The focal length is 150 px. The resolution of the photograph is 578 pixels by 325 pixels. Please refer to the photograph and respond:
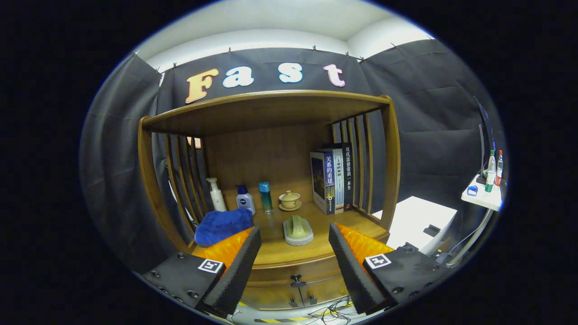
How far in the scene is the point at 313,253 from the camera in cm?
30.0

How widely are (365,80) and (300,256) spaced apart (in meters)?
1.692

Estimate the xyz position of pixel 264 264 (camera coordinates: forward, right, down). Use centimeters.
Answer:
(26.6, -6.6, 25.2)

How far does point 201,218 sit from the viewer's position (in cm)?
39.4

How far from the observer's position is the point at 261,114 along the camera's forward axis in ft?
1.107

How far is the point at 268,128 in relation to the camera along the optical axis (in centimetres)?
57.2

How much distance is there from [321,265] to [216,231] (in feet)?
0.939

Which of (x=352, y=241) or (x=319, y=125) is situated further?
(x=319, y=125)

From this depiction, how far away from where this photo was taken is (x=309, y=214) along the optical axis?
1.706 ft

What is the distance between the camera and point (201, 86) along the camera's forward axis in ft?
2.518

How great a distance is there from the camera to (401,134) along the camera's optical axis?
3.118 feet

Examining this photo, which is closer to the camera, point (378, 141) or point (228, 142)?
point (228, 142)

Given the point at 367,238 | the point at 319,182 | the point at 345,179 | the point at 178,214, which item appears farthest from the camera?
the point at 178,214

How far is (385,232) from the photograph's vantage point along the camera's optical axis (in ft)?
1.034

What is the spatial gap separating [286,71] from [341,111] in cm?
91.3

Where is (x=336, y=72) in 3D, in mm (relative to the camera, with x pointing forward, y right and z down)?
(1033, 392, -1011)

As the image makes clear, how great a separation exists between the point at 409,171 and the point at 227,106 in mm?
1272

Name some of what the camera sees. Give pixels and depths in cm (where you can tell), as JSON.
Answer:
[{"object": "small dark knob", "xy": [296, 282]}, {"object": "small blue-capped bottle", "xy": [245, 199], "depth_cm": 51.7}, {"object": "teal bottle", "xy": [265, 197], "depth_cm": 53.3}, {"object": "white table", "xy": [417, 221]}, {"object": "saucer", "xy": [296, 208], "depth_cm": 55.4}, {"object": "white pump bottle", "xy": [216, 195], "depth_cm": 49.0}]
